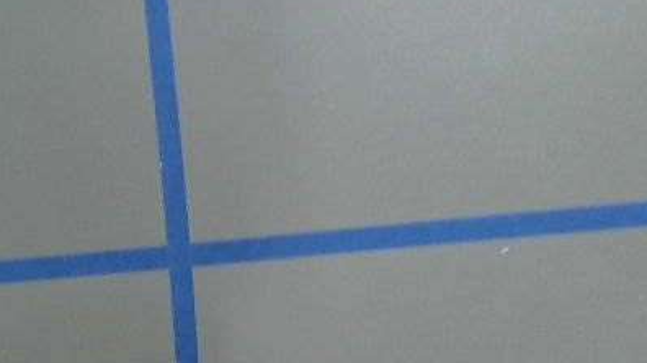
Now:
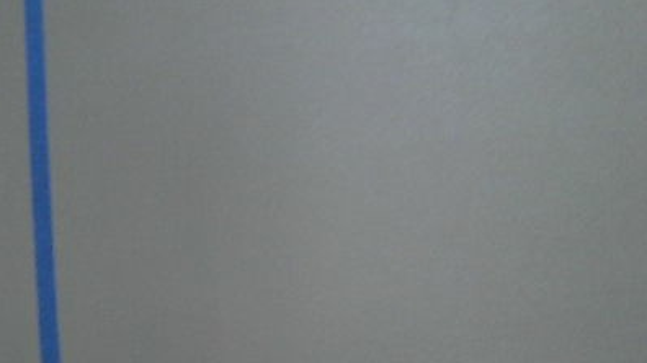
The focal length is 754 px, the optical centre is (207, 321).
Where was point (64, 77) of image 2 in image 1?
out of view
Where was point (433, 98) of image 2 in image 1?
out of view
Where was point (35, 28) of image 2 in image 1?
out of view
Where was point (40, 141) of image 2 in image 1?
out of view
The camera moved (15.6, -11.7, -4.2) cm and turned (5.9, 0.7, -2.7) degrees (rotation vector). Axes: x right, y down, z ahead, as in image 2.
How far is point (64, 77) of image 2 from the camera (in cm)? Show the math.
Same point in image 1: out of view, so can't triangulate
Depth by eye: about 38.9 cm
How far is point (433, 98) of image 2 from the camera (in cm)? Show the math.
Same point in image 1: out of view, so can't triangulate
Depth by eye: about 37.0 cm
